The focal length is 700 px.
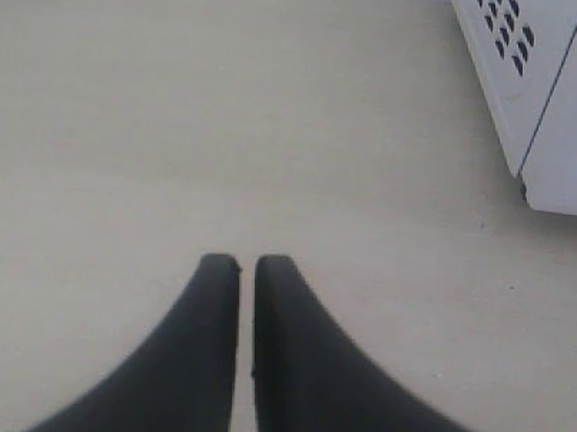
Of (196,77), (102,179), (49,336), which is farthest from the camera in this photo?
(196,77)

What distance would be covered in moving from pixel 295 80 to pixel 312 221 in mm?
151

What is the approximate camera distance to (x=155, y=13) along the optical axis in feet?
1.823

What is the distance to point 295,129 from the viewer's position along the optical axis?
1.482ft

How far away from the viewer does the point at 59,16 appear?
535 millimetres

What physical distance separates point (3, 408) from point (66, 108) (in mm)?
218

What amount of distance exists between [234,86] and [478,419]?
27.4cm

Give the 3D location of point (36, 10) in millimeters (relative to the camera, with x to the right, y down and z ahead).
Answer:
(-199, -162, 537)

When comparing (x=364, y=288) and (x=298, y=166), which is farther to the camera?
(x=298, y=166)

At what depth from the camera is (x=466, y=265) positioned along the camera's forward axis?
1.225 feet

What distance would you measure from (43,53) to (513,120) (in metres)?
0.320

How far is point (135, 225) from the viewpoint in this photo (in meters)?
0.369

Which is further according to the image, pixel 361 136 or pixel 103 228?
pixel 361 136

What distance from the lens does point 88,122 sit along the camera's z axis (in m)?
0.433

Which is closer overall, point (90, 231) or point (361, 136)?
point (90, 231)

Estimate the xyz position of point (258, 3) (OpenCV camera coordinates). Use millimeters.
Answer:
(-25, -182, 589)

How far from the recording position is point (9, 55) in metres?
0.483

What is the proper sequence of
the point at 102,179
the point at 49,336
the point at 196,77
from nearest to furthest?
1. the point at 49,336
2. the point at 102,179
3. the point at 196,77

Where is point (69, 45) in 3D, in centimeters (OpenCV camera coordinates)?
(-16.1, -12.5, 50.2)

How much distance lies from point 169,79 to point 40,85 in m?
0.086

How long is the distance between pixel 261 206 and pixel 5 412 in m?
0.166

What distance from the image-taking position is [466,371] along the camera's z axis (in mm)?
322

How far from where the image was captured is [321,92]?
490 mm
